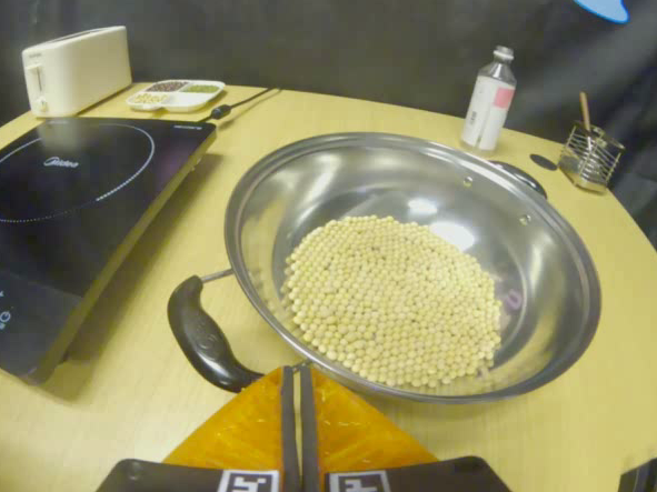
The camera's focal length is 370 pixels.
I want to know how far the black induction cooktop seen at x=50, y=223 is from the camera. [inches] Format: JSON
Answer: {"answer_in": 8.8}
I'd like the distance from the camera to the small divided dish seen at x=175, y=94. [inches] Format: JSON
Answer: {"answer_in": 21.4}
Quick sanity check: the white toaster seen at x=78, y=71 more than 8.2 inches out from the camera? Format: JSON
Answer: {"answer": true}
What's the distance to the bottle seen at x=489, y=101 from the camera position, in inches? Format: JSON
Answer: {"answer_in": 18.1}
